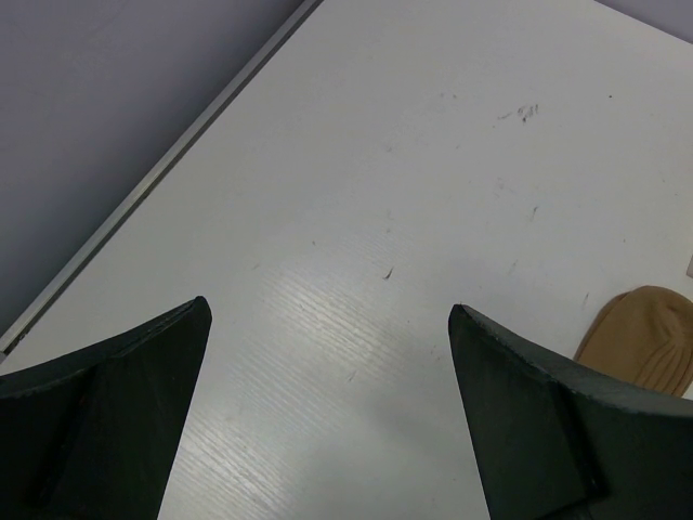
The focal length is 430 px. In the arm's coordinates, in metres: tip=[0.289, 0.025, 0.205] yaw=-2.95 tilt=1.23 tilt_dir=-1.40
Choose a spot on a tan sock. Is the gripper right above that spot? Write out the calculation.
Tan sock: at (649, 338)
Going straight down, the gripper lands at: (328, 369)
Error right in the picture ≈ 0.253 m
Error up in the picture ≈ 0.024 m
Picture right, in the arm's axes = (cos(yaw), sin(yaw)) = (cos(-2.95), sin(-2.95)) = (-0.982, -0.190)
Picture up, in the arm's axes = (-sin(yaw), cos(yaw)) = (0.190, -0.982)
Move = error right * picture right + error up * picture up = 0.253 * (-0.982, -0.190) + 0.024 * (0.190, -0.982) = (-0.244, -0.072) m
New position = tip + move = (0.289, 0.025) + (-0.244, -0.072) = (0.045, -0.047) m
Length of the move = sqrt((-0.244)^2 + (-0.072)^2) = 0.254 m
Lined up (within 0.02 m)? 0.254 >= 0.02, so no
